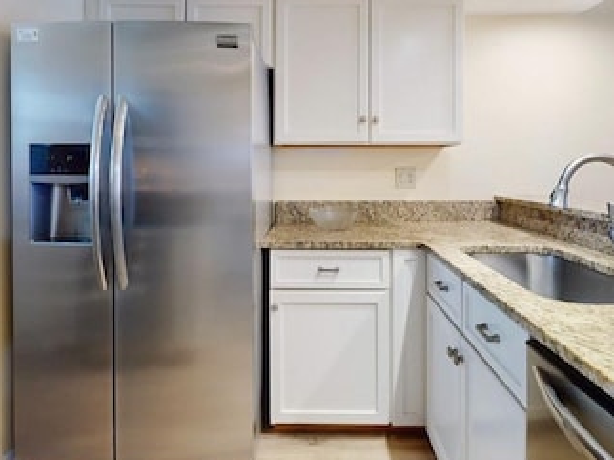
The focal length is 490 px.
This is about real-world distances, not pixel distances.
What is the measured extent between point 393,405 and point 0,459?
5.08 feet

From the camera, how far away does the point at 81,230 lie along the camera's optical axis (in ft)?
6.21

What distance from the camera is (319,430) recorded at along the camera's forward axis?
2300 mm

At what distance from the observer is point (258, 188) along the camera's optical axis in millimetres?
2072

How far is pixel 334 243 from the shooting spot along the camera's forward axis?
7.08 feet

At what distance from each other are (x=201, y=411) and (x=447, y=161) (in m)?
1.84

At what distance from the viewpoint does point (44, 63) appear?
5.79 ft

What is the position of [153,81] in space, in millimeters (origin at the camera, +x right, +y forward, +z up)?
(-571, 1771, 562)

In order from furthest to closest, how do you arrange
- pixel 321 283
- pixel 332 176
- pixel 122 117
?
1. pixel 332 176
2. pixel 321 283
3. pixel 122 117

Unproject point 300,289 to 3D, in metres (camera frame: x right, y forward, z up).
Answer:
(-0.03, 2.19, -0.24)

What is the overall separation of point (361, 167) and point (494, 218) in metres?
0.82

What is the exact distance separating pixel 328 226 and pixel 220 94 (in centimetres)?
105

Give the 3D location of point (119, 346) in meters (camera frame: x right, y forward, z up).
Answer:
(-0.70, 1.91, -0.42)

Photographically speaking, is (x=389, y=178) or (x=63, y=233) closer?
(x=63, y=233)

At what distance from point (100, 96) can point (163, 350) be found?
0.98 metres

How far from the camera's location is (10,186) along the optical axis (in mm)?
1885

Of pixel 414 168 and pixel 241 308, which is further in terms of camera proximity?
pixel 414 168

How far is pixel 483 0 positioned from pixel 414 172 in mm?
1000

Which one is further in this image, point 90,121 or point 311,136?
point 311,136

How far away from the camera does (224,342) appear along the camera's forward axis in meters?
1.93

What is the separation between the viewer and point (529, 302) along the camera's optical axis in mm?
1154

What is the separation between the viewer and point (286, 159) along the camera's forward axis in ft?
9.14

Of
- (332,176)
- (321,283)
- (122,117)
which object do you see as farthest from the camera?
(332,176)
